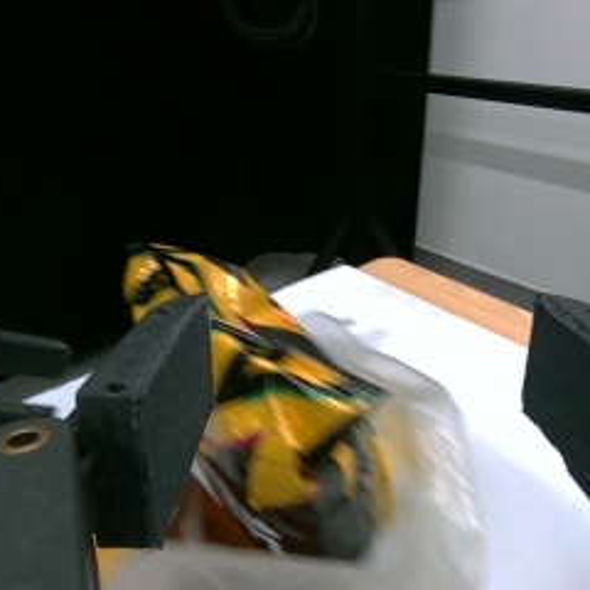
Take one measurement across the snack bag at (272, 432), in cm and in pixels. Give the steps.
True size ≈ 13.0 cm
Opposite edges: (240, 270), (296, 552)
Apparent size = √((296 − 240)² + (552 − 270)²) = 288 px
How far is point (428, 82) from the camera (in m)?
1.29
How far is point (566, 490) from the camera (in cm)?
34.7
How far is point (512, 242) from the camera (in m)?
1.59
